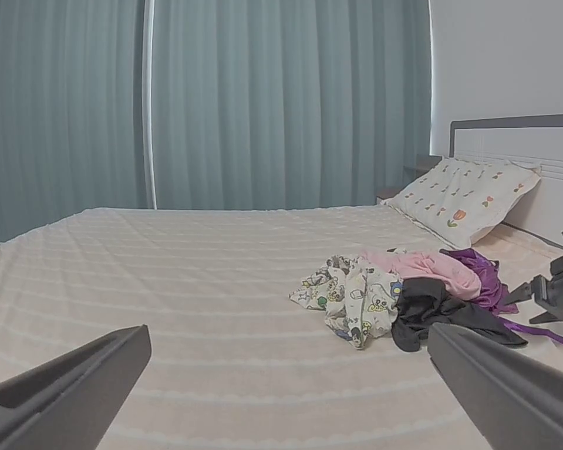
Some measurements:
From the look of it, the spot at (369, 253) is 81.2 cm from the camera.
The distance of the spot at (508, 216) from the spot at (13, 114) is about 307.5 cm.
The spot at (101, 328) is at a depth of 56.0 cm.
The spot at (13, 114) is at a depth of 170.8 cm.
From where the picture was taken, the spot at (95, 102) is about 169.9 cm away.
